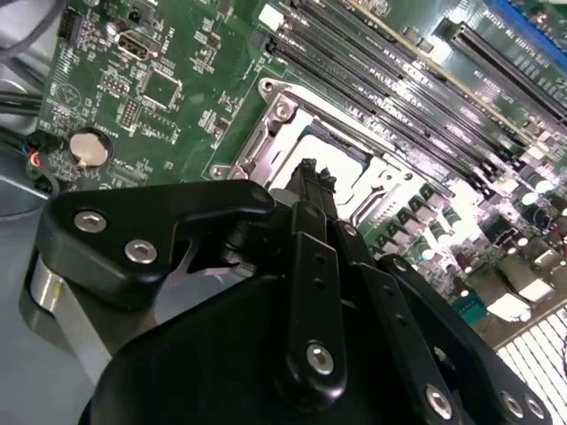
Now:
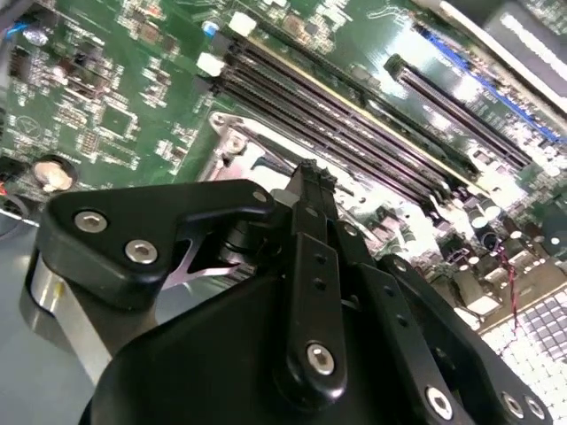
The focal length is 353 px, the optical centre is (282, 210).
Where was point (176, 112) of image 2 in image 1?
[223, 78]
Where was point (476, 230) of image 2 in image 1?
[524, 208]
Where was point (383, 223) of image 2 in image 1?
[429, 201]
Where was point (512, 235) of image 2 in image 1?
[564, 213]
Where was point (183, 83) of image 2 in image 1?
[234, 47]
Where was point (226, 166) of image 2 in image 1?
[271, 136]
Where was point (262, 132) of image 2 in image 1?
[310, 100]
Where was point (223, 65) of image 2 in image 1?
[283, 18]
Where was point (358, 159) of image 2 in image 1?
[406, 130]
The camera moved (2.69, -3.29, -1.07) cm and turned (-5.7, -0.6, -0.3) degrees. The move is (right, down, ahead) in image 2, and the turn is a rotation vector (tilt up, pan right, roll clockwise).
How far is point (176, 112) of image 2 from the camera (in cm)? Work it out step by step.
Same point in image 1: (223, 78)
Lens distortion: small
Without the rotation = (223, 78) rotated by (5.7, 0.6, 0.3) degrees = (225, 36)
Shift in y = 36 − 112 = -76 px
Pixels from centre = 36 − 210 = -174 px
Depth = (focal length × move down − pixels from centre × move ahead) ÷ shift = (353 × (-3.29) − (-174) × (-1.07)) ÷ (-76) = (-1161.37 − 186.18) ÷ (-76) = -1347.55 ÷ (-76) = 17.7 cm
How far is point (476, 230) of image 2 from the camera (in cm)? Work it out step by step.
Same point in image 1: (524, 208)
Lens distortion: small
Without the rotation = (524, 208) rotated by (5.7, 0.6, 0.3) degrees = (531, 174)
Shift in y = 174 − 230 = -56 px
Pixels from centre = 174 − 210 = -36 px
Depth = (focal length × move down − pixels from centre × move ahead) ÷ shift = (353 × (-3.29) − (-36) × (-1.07)) ÷ (-56) = (-1161.37 − 38.52) ÷ (-56) = -1199.89 ÷ (-56) = 21.4 cm
